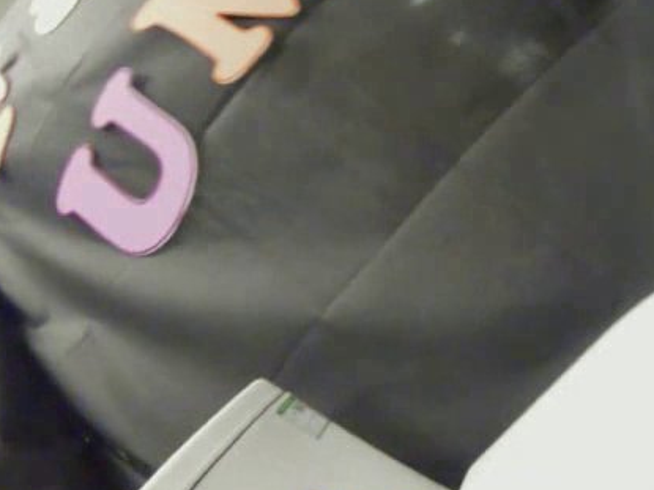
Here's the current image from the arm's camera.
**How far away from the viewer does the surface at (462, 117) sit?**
690 mm.

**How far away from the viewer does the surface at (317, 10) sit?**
739 mm.

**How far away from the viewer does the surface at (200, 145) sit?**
821 mm.

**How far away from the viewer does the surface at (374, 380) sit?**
750 mm.

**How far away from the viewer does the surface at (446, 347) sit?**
708 mm.

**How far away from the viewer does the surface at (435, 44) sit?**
696 mm.

